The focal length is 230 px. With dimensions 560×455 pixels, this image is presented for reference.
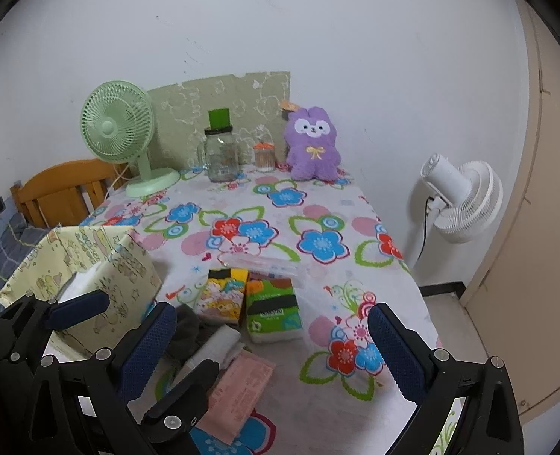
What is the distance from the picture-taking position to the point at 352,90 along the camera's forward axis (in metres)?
0.57

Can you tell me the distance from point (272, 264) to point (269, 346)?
100 millimetres

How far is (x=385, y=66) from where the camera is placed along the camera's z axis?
51.4 centimetres

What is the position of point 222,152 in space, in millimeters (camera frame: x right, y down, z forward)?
(-140, -185, 534)

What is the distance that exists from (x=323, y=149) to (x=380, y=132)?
0.25 meters

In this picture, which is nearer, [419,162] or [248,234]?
[248,234]

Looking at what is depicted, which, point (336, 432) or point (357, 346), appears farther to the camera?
point (357, 346)

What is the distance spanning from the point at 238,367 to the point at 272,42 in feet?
2.34

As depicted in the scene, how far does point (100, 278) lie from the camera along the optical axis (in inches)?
6.57

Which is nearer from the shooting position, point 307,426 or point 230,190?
point 307,426

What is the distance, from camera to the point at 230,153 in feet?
1.79

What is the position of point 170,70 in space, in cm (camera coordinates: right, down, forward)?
(-31.7, -47.2, 51.7)

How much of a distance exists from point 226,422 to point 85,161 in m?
0.93

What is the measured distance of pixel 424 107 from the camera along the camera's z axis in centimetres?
57.2

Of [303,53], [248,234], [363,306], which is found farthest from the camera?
[303,53]

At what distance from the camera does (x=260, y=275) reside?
0.27 metres

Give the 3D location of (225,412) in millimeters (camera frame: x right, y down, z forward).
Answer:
(-45, 157, 147)

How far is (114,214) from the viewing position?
470 mm

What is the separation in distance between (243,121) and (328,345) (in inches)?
24.28

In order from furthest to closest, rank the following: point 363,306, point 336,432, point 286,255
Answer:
point 286,255 → point 363,306 → point 336,432

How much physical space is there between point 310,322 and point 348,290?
0.07m

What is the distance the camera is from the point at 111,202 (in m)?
0.53

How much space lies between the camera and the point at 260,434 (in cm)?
13.7
